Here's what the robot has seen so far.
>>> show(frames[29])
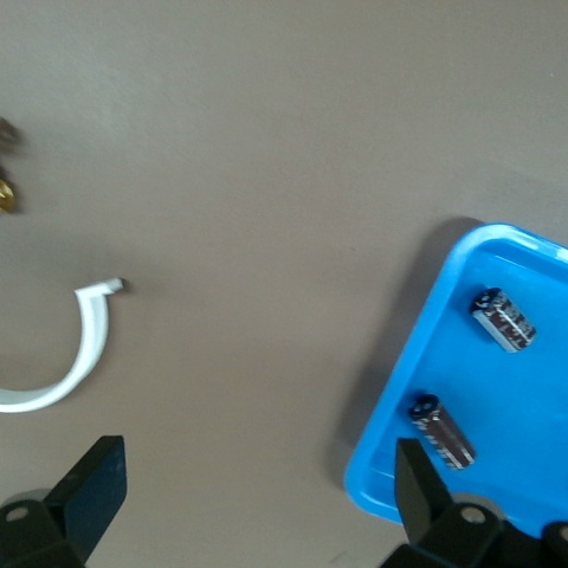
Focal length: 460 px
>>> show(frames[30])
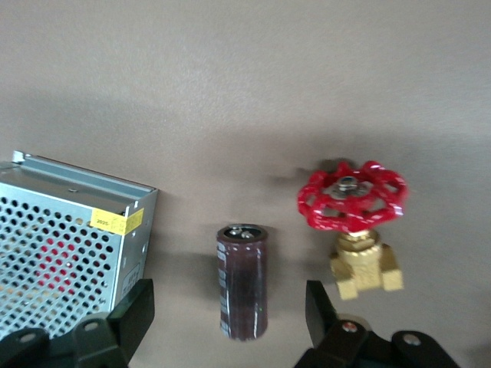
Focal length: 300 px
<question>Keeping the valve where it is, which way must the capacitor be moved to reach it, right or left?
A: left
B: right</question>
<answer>B: right</answer>
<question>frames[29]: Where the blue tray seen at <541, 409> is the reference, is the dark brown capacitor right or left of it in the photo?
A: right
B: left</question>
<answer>B: left</answer>
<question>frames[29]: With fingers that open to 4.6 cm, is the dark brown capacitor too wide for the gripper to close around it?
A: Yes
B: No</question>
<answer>B: No</answer>
